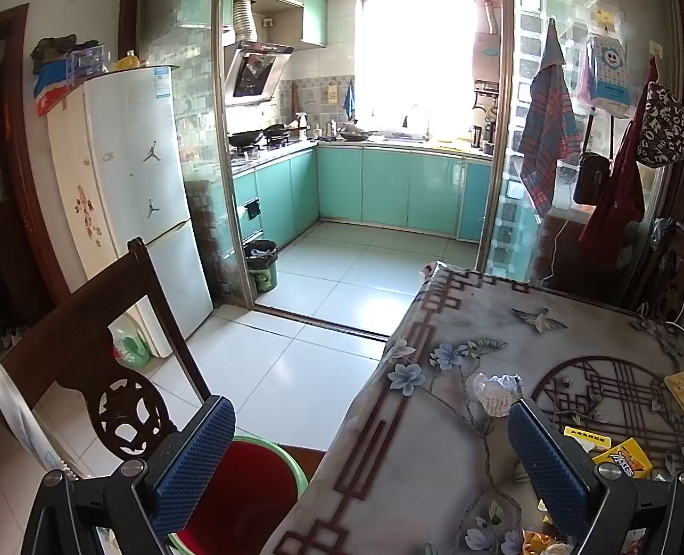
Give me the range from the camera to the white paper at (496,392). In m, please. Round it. 0.38 metres
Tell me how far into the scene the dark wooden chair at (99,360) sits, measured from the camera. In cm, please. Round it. 43 centimetres
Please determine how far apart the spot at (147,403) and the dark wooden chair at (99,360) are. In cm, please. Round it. 14 centimetres
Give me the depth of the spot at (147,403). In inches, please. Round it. 20 inches
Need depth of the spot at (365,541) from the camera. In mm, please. 274 millimetres
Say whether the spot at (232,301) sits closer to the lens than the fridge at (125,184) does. nope
